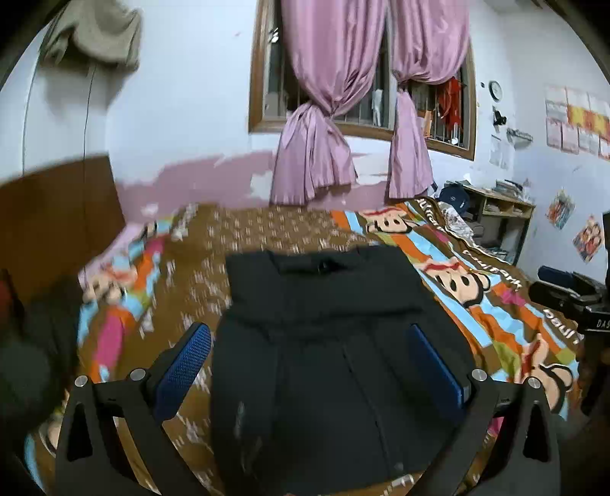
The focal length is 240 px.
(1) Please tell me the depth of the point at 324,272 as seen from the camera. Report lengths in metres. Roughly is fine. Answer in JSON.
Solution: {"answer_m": 0.59}
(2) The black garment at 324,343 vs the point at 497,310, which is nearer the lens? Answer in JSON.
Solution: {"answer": "black garment at 324,343"}
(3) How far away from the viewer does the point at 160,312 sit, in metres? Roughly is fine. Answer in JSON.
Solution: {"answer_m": 0.48}
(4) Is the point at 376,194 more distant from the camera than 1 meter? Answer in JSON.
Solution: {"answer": true}
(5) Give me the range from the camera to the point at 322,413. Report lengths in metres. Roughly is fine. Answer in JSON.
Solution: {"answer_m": 0.25}
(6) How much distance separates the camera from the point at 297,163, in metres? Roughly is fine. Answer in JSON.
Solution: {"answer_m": 1.20}
